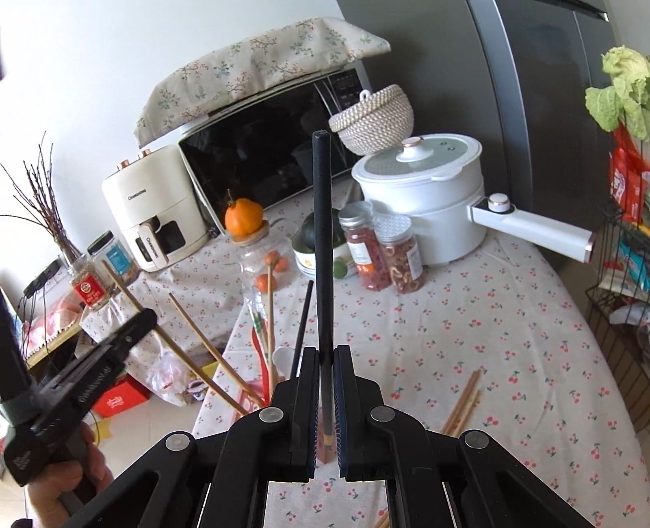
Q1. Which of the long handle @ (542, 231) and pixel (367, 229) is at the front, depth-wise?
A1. Looks like the long handle @ (542, 231).

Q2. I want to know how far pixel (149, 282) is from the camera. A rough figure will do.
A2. Its depth is about 703 millimetres.

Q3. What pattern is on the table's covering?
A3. It has small red flowers or cherries scattered on a white background.

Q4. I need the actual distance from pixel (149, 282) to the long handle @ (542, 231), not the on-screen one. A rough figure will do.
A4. Best guess: 859 millimetres.

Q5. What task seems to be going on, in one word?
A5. Sorting

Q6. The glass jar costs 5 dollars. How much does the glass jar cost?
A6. 5 dollars

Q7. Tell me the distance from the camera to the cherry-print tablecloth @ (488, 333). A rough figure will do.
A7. About 368 millimetres.

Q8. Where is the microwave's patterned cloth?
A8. The patterned cloth is draped over the top of the microwave.

